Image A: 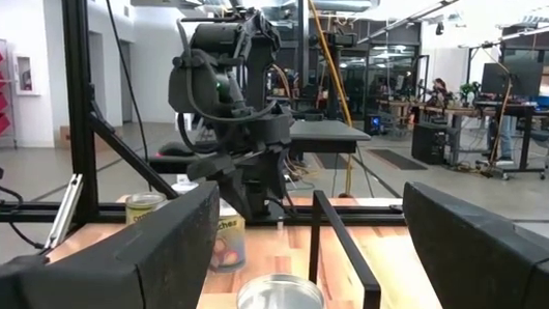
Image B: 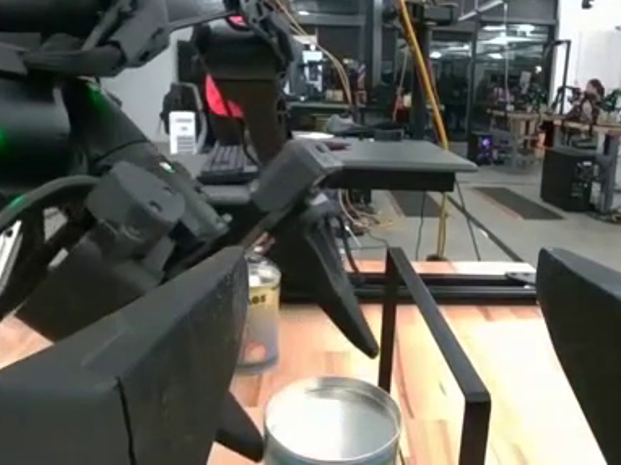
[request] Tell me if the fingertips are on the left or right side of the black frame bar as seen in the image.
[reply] Left
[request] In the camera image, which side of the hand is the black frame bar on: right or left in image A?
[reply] Right
